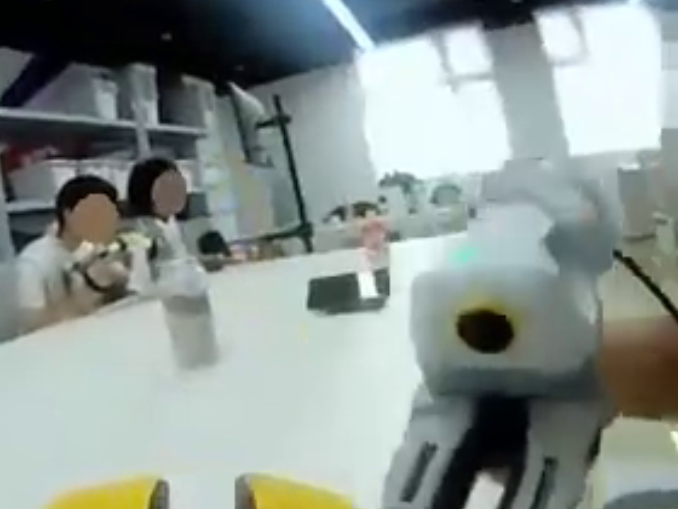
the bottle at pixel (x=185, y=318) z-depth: 74.2 centimetres
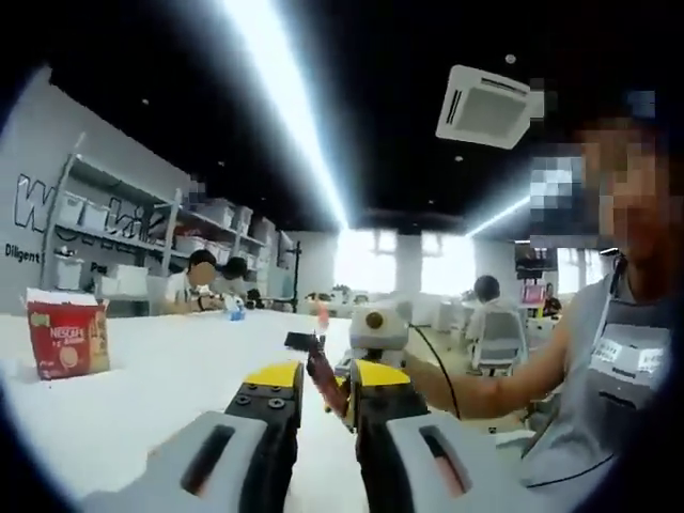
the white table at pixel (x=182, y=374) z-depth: 44.0 centimetres
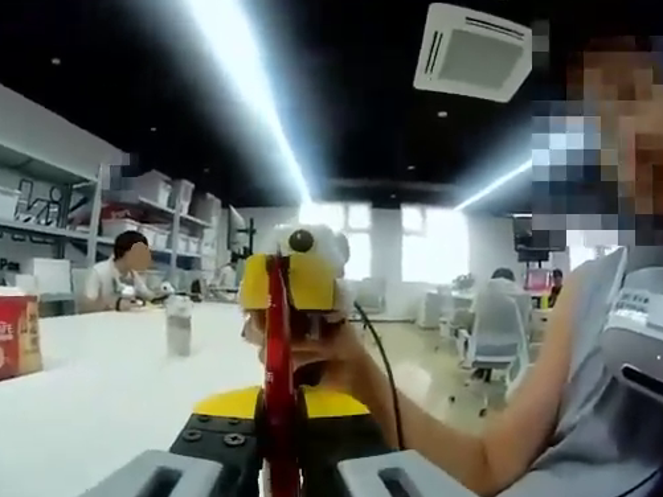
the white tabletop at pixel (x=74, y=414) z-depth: 22.6 centimetres
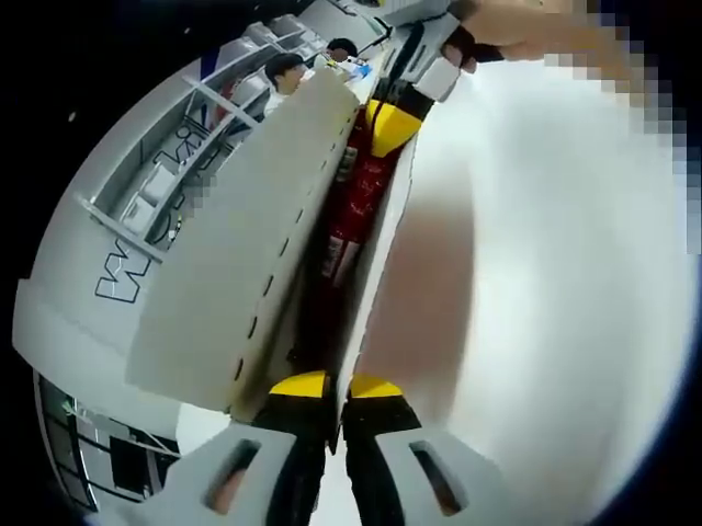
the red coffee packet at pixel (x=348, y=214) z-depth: 15.7 centimetres
